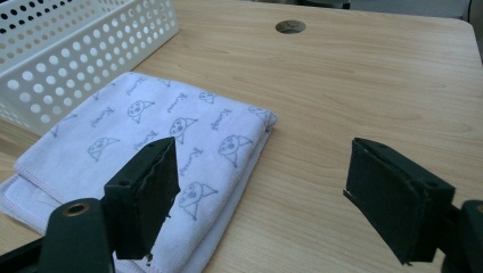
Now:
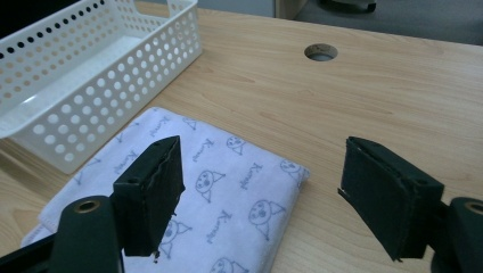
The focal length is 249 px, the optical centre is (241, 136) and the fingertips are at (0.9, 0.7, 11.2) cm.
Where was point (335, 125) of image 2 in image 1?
[302, 83]
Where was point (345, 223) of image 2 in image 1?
[309, 159]
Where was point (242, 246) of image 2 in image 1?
[212, 173]
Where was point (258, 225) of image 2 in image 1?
[226, 155]
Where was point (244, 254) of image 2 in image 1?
[213, 178]
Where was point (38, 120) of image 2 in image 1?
[11, 74]
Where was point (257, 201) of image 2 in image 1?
[227, 137]
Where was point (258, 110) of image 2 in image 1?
[231, 75]
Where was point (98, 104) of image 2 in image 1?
[74, 67]
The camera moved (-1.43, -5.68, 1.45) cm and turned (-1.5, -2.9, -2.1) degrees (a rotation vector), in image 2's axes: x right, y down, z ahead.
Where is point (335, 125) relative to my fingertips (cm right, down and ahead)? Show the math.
In image 1: (302, 83)
Lens distortion: small
Without the rotation = (302, 83) rotated by (1.5, 2.9, 2.1) degrees = (318, 78)
Shift in y = 78 - 125 = -47 px
Pixels from centre = 78 - 136 = -58 px
Depth = (focal length × move down - pixels from centre × move ahead) / shift = (249 × (-5.68) - (-58) × 1.45) / (-47) = (-1414.32 - (-84.1)) / (-47) = -1330.22 / (-47) = 28.3 cm
Right of the camera = (x - centre x) × depth / focal length = (335 - 241) × 28.3 / 249 = 10.7 cm
Down from the camera = (y - centre y) × depth / focal length = (125 - 136) × 28.3 / 249 = -1.3 cm
Offset = (right, down, depth) - fingertips = (10.7, -1.3, 28.3) - (0.9, 0.7, 11.2) = (9.8, -2.0, 17.1) cm
Between the fingers? no
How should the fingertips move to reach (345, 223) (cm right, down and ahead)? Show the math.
In image 1: (309, 159)
Lens distortion: small
Without the rotation = (309, 159) rotated by (1.5, 2.9, 2.1) degrees = (322, 155)
Shift in y = 155 - 223 = -68 px
Pixels from centre = 155 - 136 = 19 px
Depth = (focal length × move down - pixels from centre × move ahead) / shift = (249 × (-5.68) - 19 × 1.45) / (-68) = (-1414.32 - 27.55) / (-68) = -1441.87 / (-68) = 21.2 cm
Right of the camera ≈ 9.0 cm
Down from the camera ≈ 7.5 cm
Offset = (right, down, depth) - fingertips = (9.0, 7.5, 21.2) - (0.9, 0.7, 11.2) = (8.1, 6.8, 10.0) cm
Between the fingers? no
